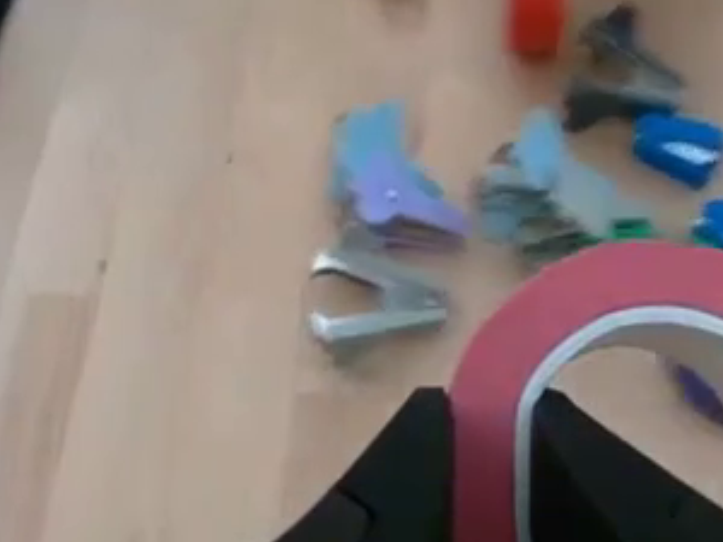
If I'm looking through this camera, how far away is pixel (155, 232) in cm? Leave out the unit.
36.2
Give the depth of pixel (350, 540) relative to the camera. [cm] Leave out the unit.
6.4
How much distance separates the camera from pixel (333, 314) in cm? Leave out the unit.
33.0
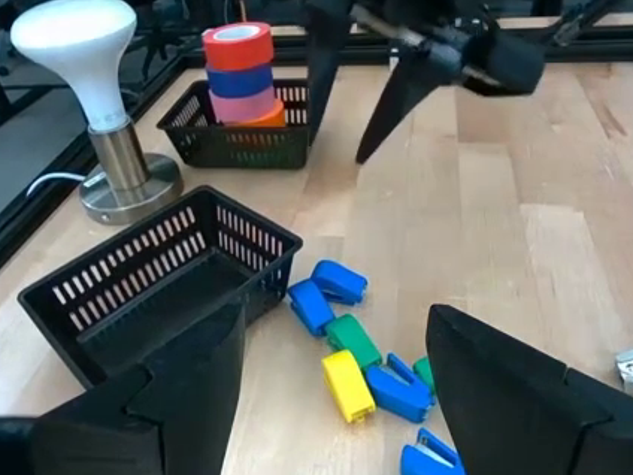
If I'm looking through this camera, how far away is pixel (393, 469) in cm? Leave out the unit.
26.0
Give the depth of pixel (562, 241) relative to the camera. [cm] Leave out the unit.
38.5
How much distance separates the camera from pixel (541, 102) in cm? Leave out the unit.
56.4
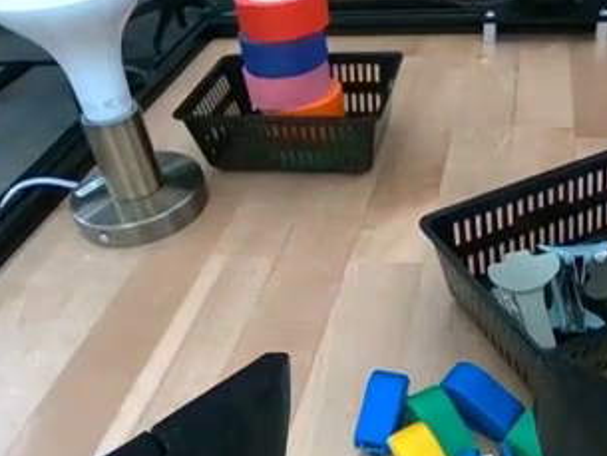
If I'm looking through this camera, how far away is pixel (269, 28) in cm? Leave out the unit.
44.7
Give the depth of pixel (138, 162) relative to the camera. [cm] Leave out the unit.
46.3
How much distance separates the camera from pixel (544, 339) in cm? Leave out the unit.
30.3
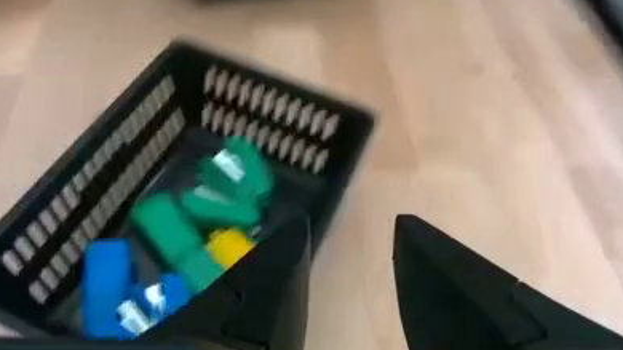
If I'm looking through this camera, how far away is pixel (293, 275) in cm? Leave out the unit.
7.7
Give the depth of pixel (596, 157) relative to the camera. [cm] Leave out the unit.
33.2
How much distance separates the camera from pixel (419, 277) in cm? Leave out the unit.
8.8
